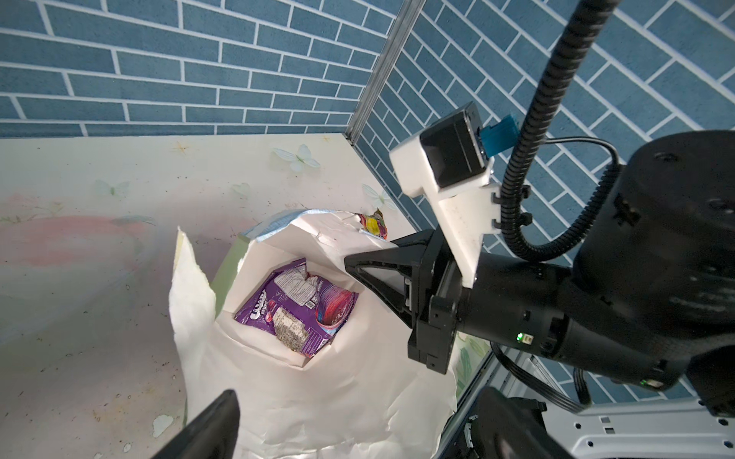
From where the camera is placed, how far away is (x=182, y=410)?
0.31 m

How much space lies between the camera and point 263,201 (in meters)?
0.53

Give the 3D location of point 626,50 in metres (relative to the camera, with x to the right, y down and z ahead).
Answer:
(0.440, -0.302, 0.424)

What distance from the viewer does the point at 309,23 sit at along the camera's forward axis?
1.726 ft

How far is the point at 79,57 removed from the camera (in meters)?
0.37

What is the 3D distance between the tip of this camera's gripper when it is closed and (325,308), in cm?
26.5

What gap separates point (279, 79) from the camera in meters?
0.58

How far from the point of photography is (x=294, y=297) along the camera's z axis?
1.167 ft

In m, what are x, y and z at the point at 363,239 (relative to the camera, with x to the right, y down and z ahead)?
(0.004, -0.005, 0.229)

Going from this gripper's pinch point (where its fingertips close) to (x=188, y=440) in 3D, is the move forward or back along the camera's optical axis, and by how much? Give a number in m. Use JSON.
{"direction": "back", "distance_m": 0.027}

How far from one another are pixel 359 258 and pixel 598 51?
1.886 feet

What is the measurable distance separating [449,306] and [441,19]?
28.06 inches

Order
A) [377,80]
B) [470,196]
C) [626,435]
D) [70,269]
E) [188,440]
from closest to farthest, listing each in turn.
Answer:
[188,440]
[470,196]
[626,435]
[70,269]
[377,80]

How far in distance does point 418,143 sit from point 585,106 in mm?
547

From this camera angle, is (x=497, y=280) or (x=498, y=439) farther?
(x=497, y=280)

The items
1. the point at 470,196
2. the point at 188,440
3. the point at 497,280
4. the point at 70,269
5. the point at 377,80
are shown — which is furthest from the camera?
the point at 377,80

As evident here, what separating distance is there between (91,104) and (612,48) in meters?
0.87

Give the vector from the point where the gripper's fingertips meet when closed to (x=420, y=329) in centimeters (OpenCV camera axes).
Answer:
(4.3, 0.5, 8.6)

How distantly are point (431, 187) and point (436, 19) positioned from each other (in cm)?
68.4

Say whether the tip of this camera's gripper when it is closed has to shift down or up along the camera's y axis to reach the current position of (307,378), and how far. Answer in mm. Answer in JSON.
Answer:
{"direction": "down", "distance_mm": 121}

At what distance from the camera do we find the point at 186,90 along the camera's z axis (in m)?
0.49

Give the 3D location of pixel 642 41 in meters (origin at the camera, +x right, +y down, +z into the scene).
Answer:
(0.451, -0.306, 0.411)

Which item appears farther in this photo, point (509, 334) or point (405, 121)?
point (405, 121)

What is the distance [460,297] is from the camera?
0.580 feet

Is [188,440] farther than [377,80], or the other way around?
[377,80]

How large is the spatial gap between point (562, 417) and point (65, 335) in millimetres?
613

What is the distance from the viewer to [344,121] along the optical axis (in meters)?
0.82
